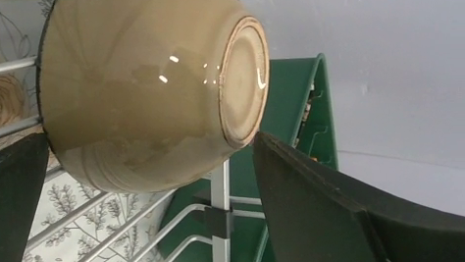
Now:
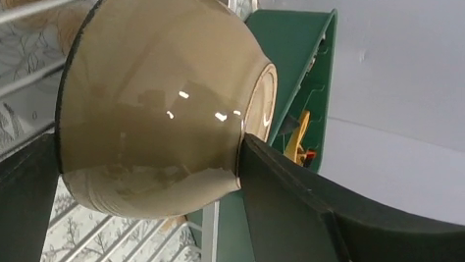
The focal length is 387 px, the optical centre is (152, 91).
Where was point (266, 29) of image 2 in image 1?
hidden
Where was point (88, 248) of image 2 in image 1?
out of view
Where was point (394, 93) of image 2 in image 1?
[404, 122]
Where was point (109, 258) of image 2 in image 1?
out of view
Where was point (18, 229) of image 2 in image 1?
on the gripper
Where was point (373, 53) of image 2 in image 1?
[373, 86]
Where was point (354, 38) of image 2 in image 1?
[351, 73]
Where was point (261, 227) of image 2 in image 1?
on the gripper
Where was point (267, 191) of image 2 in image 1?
on the gripper
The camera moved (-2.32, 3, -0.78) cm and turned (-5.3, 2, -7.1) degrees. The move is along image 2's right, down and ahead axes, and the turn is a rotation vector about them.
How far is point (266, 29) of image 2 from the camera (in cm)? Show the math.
Same point in image 1: hidden, so can't triangulate
Depth by eye ≈ 38.8 cm
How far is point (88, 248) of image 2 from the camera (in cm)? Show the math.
Same point in image 1: out of view, so can't triangulate
Depth by eye ≈ 27.3 cm
